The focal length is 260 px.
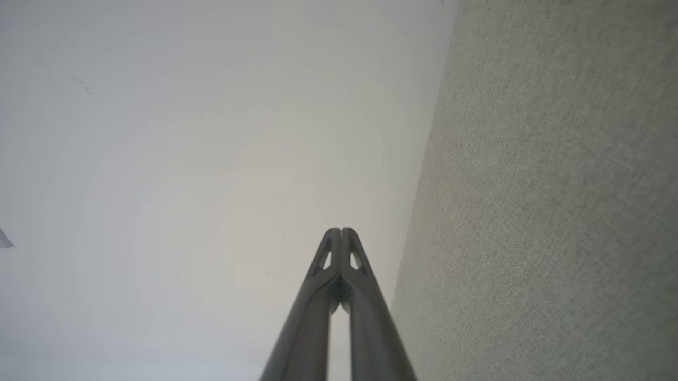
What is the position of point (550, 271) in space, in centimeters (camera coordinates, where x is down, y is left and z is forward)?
(4.8, -12.3, 14.8)

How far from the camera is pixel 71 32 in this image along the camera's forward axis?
18.23 inches

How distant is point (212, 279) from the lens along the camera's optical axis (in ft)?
2.576

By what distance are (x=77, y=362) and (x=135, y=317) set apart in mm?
332

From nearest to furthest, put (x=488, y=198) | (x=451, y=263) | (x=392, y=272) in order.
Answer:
(x=488, y=198) < (x=451, y=263) < (x=392, y=272)

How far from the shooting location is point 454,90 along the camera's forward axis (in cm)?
28.0

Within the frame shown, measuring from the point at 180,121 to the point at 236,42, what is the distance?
208mm

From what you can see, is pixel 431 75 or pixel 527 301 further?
pixel 431 75

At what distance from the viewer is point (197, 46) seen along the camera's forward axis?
0.483 metres

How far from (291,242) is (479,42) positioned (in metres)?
0.621

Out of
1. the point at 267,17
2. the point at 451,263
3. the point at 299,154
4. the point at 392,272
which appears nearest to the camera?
the point at 451,263

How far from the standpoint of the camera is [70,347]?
33.36 inches

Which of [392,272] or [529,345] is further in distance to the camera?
[392,272]

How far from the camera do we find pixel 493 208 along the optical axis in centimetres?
19.9

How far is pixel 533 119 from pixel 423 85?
40.3 centimetres

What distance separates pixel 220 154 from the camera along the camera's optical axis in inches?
23.43

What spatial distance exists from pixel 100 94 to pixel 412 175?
2.277ft

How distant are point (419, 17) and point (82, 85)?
67.5cm

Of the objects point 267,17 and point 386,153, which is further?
point 386,153

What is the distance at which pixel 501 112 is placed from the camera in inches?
7.60

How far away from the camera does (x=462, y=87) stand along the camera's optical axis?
26.0 cm

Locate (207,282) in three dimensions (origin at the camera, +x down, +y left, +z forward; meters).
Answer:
(0.288, 0.396, 0.796)

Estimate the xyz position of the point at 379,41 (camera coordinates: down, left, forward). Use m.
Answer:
(-0.276, -0.078, 0.485)
